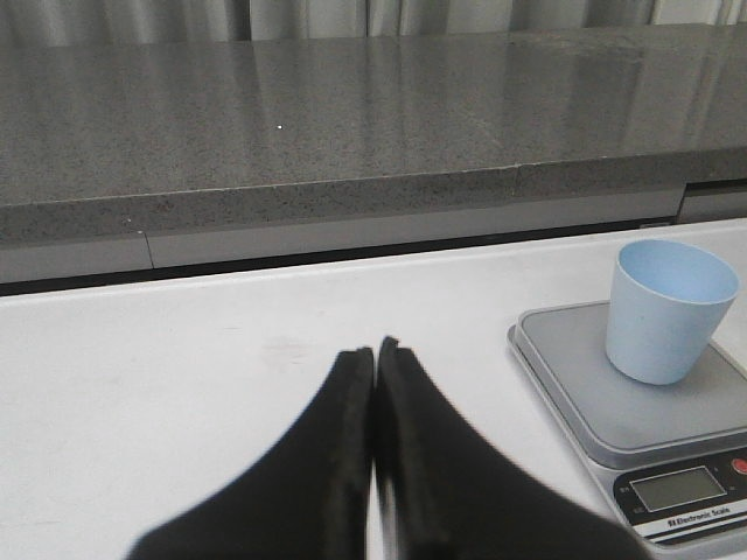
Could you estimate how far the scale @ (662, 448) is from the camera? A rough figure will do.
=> Roughly 36 cm from the viewpoint.
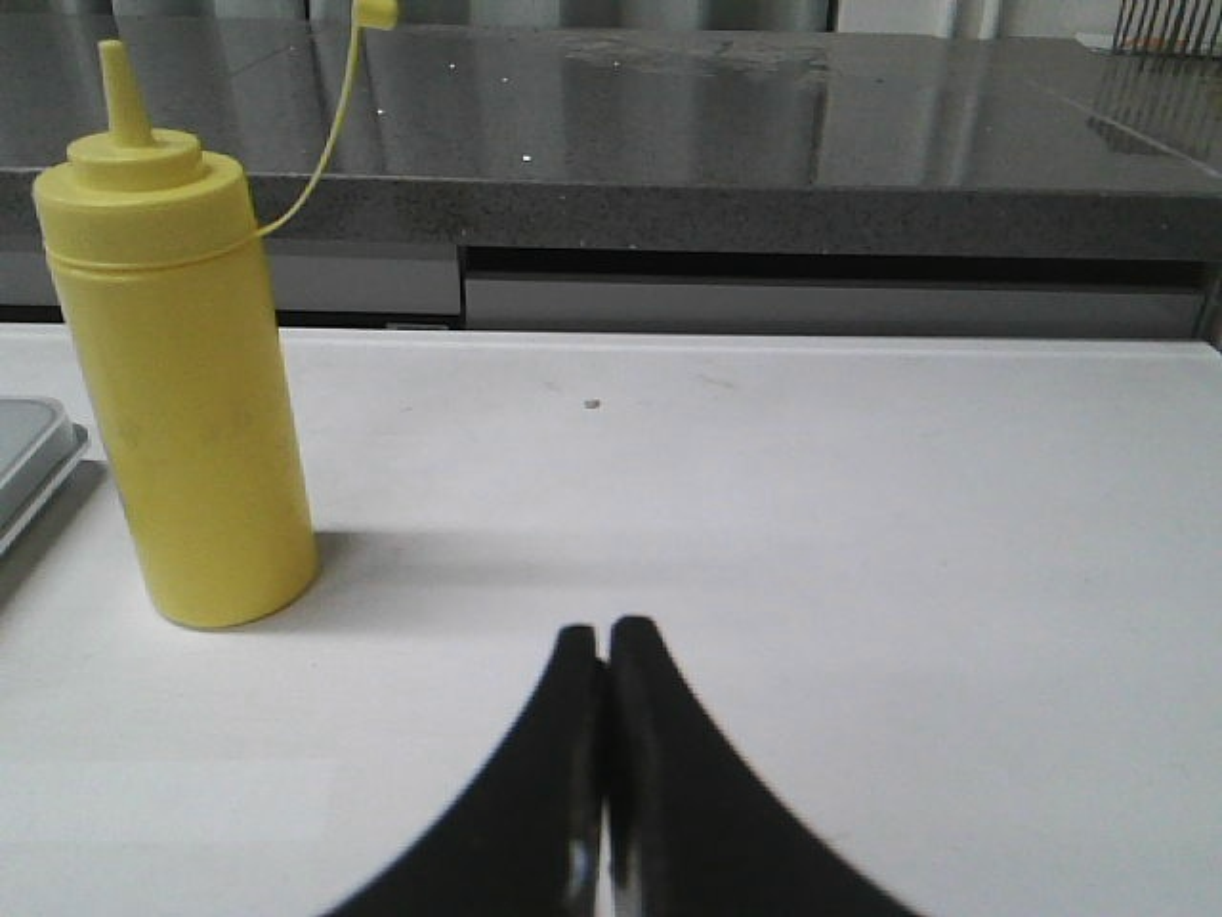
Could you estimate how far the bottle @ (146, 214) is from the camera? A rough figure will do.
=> Roughly 27 cm from the viewpoint.
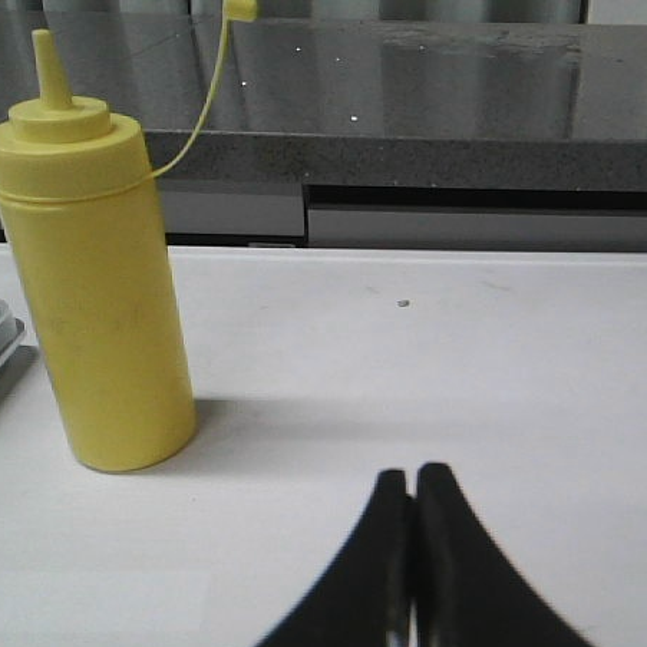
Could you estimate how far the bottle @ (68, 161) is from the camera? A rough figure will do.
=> Roughly 27 cm from the viewpoint.
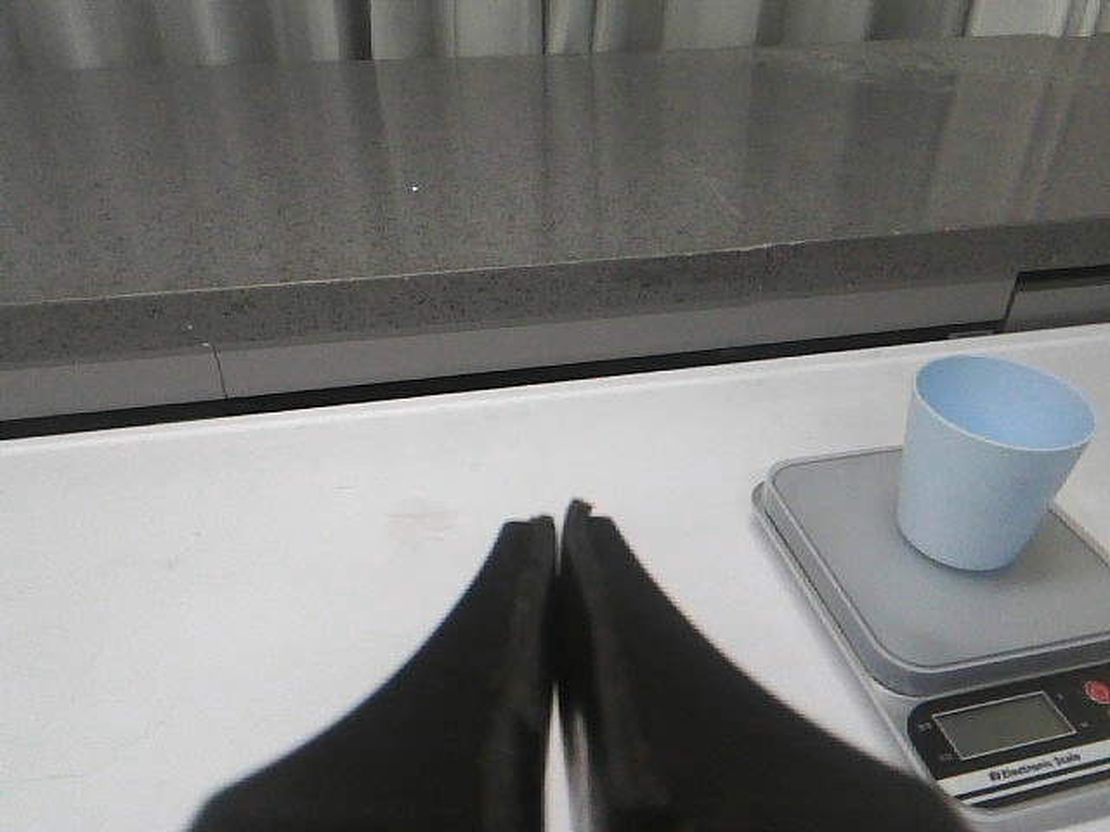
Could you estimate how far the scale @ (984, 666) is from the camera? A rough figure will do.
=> Roughly 37 cm from the viewpoint.
